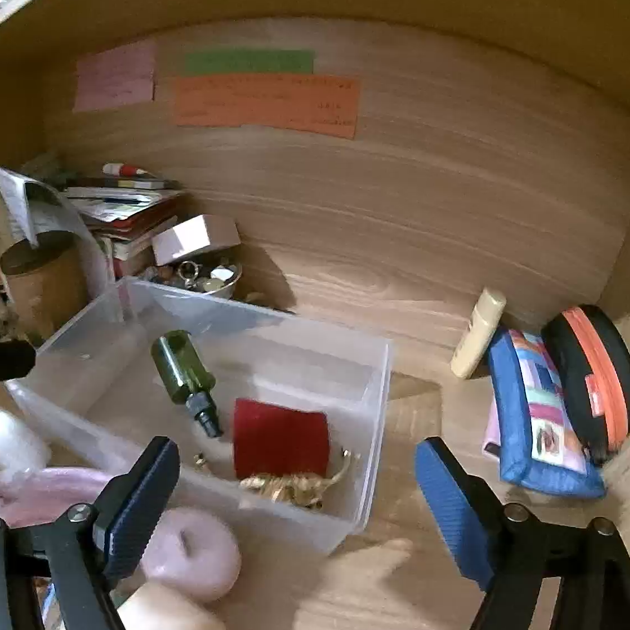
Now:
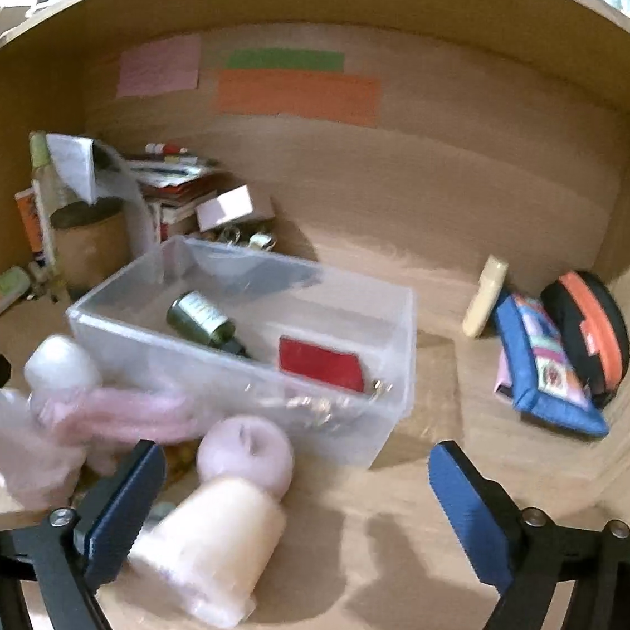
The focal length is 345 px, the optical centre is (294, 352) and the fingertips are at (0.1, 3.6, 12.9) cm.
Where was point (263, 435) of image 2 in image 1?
[206, 533]
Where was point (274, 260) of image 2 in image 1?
[230, 305]
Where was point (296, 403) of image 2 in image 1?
[248, 484]
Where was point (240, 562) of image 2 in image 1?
out of view
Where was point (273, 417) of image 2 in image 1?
[220, 505]
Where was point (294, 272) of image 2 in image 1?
[255, 316]
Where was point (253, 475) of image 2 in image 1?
[190, 583]
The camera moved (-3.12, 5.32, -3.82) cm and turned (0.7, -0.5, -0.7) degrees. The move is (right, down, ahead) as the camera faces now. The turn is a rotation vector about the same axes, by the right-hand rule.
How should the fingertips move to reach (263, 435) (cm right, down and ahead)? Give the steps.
Same point in image 1: (206, 533)
Lens distortion: too large to triangulate
Depth ≈ 20.8 cm
Right of the camera = (x - centre x) × depth / focal length = (263 - 294) × 20.8 / 345 = -1.9 cm
Down from the camera = (y - centre y) × depth / focal length = (435 - 352) × 20.8 / 345 = 5.0 cm
Offset = (right, down, depth) - fingertips = (-1.9, 5.0, 20.8) - (0.1, 3.6, 12.9) = (-2.0, 1.4, 7.9) cm
If I closed now, would that point be between the fingertips? no
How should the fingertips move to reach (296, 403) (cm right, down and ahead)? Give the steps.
Same point in image 1: (248, 484)
Lens distortion: too large to triangulate
Depth ≈ 21.1 cm
Right of the camera = (x - centre x) × depth / focal length = (296 - 294) × 21.1 / 345 = 0.1 cm
Down from the camera = (y - centre y) × depth / focal length = (403 - 352) × 21.1 / 345 = 3.1 cm
Offset = (right, down, depth) - fingertips = (0.1, 3.1, 21.1) - (0.1, 3.6, 12.9) = (0.0, -0.5, 8.2) cm
If I closed now, would that point be between the fingertips? no
